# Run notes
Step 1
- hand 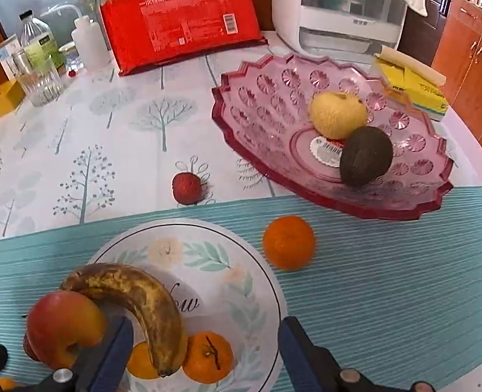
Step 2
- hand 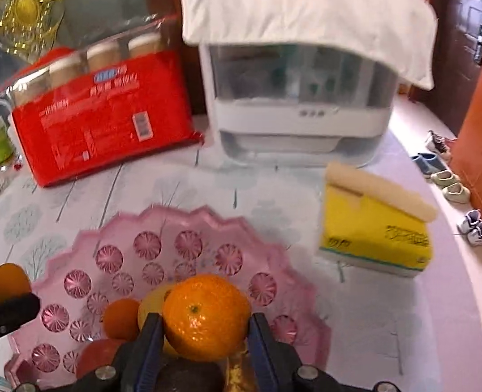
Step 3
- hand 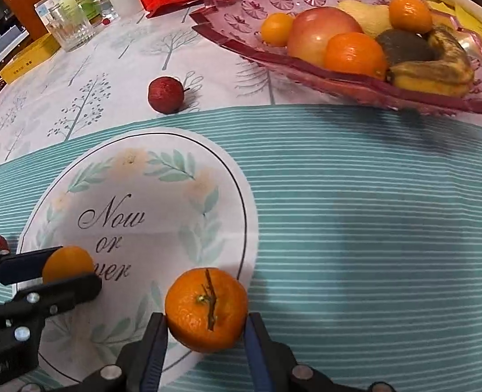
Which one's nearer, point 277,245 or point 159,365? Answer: point 159,365
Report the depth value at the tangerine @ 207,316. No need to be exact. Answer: 10 cm
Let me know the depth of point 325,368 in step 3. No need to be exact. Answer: 11 cm
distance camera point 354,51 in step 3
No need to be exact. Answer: 14 cm
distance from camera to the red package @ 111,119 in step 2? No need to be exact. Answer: 37 cm
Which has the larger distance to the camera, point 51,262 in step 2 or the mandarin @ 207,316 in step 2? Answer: point 51,262 in step 2
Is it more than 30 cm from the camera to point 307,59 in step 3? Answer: nope
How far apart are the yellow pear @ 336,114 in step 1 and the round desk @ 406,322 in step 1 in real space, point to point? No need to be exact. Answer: 23 cm
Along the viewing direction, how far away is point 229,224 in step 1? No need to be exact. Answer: 26 cm
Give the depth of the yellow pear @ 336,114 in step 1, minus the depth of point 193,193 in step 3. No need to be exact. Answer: 12 cm
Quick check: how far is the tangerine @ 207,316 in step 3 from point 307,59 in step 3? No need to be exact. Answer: 18 cm
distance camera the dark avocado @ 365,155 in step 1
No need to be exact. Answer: 26 cm
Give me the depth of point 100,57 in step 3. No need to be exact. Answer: 35 cm
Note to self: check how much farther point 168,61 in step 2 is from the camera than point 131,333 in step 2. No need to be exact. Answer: 18 cm
